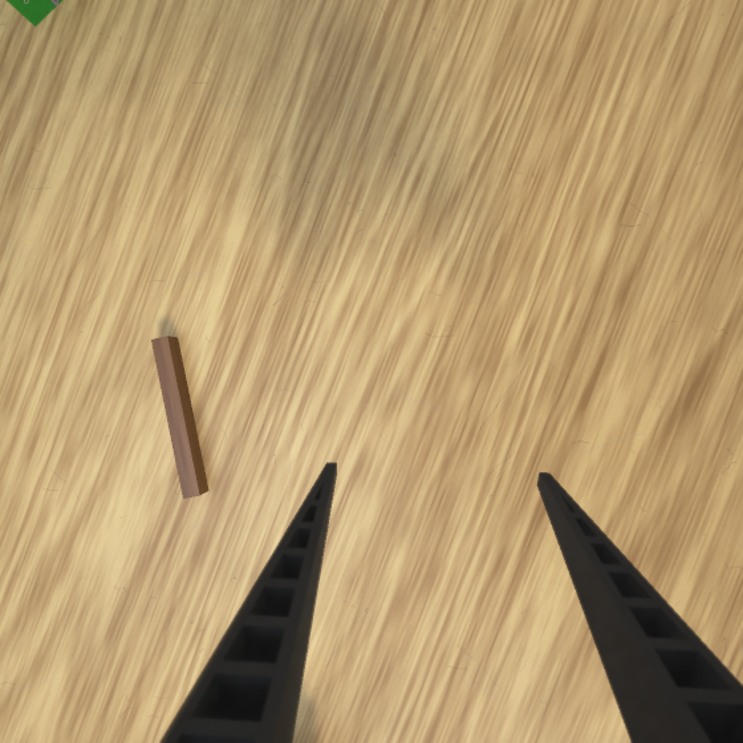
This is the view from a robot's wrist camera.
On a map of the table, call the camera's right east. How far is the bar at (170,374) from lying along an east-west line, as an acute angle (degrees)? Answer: 78 deg
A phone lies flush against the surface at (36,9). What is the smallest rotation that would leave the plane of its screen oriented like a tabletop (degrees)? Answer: 90 deg
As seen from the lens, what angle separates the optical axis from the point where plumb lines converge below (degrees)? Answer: 6 deg
